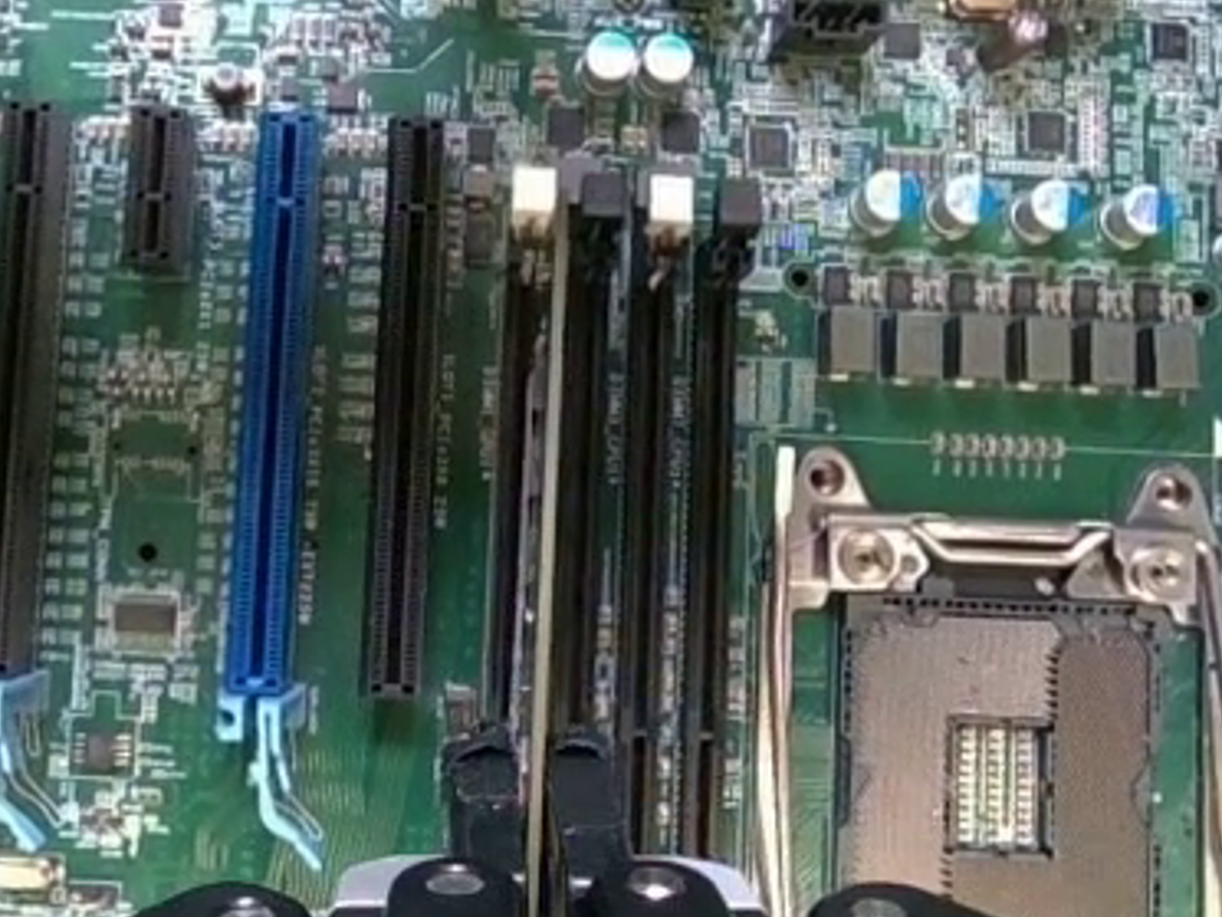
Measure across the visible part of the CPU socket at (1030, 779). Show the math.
Real size: about 4.8 cm
Edge pixels: (838, 774), (1147, 783)
Size in pixels = sqrt((1147 - 838)^2 + (783 - 774)^2) = 309 px
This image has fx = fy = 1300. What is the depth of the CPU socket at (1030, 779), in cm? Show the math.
Depth = focal length * real size / size in pixels = 1300 * 4.8 / 309 = 20.2 cm
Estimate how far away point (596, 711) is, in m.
0.20
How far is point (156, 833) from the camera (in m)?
0.20
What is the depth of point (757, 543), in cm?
20.4
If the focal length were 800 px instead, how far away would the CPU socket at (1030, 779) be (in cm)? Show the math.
Depth = focal length * real size / size in pixels = 800 * 4.8 / 309 = 12.4 cm
